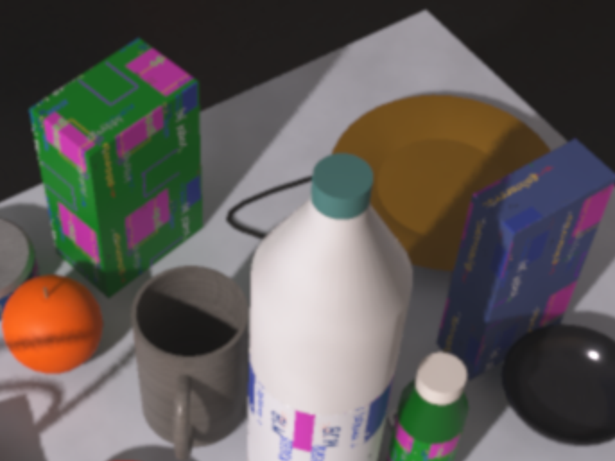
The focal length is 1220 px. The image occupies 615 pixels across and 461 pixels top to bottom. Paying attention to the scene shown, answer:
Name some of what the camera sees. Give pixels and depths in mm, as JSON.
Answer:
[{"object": "bottle", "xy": [427, 427], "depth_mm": 774}, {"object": "mug", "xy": [190, 327], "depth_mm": 870}]

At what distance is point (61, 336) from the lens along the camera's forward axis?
0.85 meters

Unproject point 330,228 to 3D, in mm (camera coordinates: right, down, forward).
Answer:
(11, -1, 617)

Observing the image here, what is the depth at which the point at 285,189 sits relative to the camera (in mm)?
1014

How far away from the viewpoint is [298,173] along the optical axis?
1029mm

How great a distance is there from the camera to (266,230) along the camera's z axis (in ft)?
3.24

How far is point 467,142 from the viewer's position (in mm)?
1053

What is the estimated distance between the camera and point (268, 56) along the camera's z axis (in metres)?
2.40

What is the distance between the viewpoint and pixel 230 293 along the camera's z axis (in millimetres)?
820

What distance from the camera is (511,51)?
8.010 feet

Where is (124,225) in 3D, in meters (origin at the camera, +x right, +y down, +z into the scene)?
(-0.134, -0.004, 0.894)
